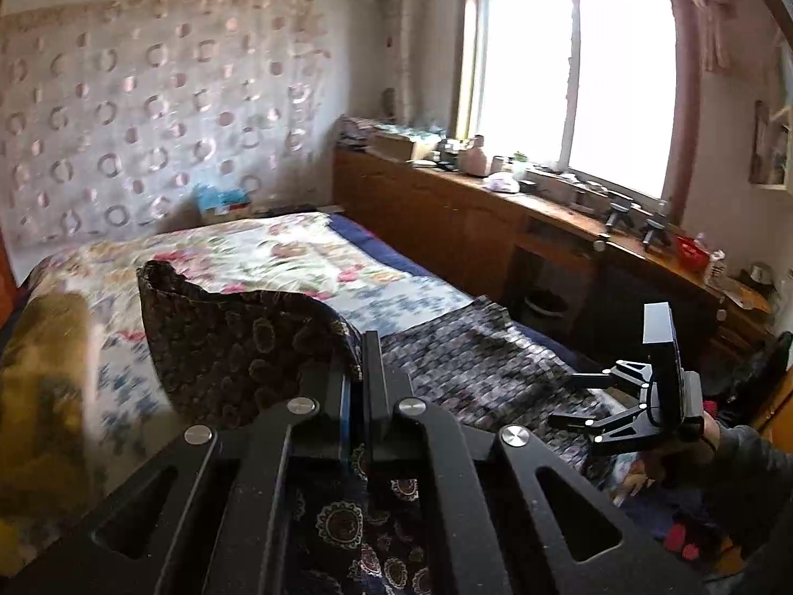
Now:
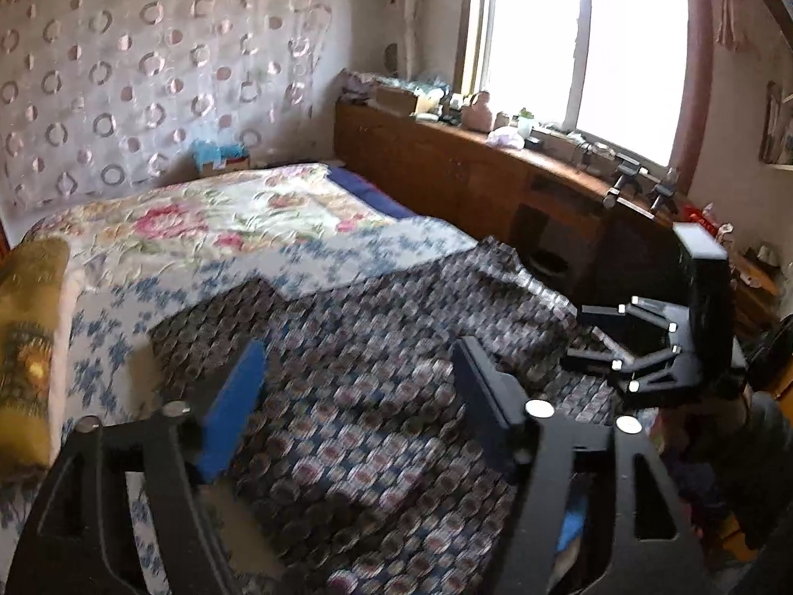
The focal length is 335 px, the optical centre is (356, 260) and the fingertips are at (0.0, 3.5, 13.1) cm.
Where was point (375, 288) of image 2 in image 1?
[378, 349]
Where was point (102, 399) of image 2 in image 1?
[134, 448]
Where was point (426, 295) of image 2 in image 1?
[423, 355]
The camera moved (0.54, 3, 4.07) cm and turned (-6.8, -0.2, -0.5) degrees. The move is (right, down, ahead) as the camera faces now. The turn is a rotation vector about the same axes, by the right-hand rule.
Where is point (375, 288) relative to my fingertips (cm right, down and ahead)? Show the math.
Same point in image 1: (378, 349)
Lens distortion: too large to triangulate
Estimated depth ≈ 35.5 cm
Right of the camera = (x − centre x) × depth / focal length = (375 − 356) × 35.5 / 335 = 2.0 cm
Down from the camera = (y − centre y) × depth / focal length = (288 − 260) × 35.5 / 335 = 3.0 cm
Offset = (right, down, depth) − fingertips = (2.0, 3.0, 35.5) − (0.0, 3.5, 13.1) = (2.0, -0.5, 22.4) cm
Between the fingers? no
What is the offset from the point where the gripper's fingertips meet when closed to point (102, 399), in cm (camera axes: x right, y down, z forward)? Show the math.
Same point in image 1: (134, 448)
Lens distortion: too large to triangulate
Estimated depth ≈ 20.1 cm
Right of the camera ≈ -21.3 cm
Down from the camera ≈ 11.7 cm
Offset = (right, down, depth) − fingertips = (-21.3, 11.7, 20.1) − (0.0, 3.5, 13.1) = (-21.3, 8.2, 7.0) cm
Between the fingers? no
